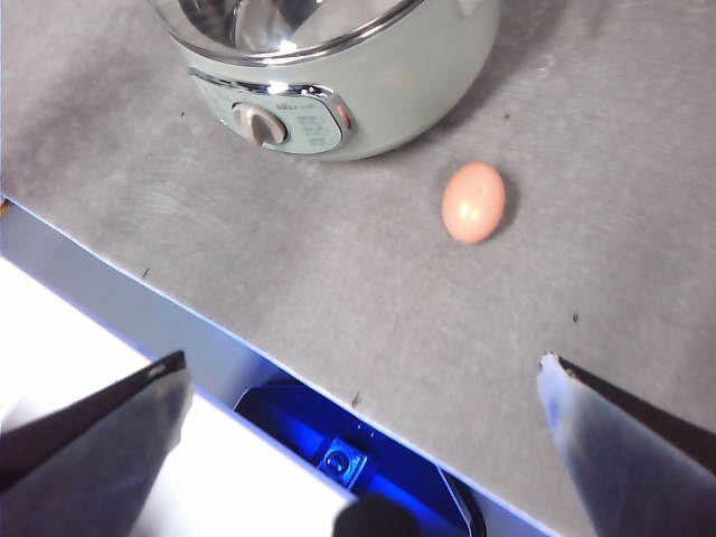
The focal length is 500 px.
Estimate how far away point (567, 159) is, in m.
0.379
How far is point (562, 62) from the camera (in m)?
0.404
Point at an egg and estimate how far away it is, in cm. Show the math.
Location: (472, 203)
Edge pixels: (473, 162), (473, 243)
Size in the image = 243 − 162 = 81 px
Physical size ≈ 5.8 cm
Depth = focal length × physical size / size in the image = 500 × 5.8 / 81 = 35.8 cm
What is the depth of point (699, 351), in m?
0.319
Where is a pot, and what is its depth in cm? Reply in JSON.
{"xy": [380, 78], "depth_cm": 31.7}
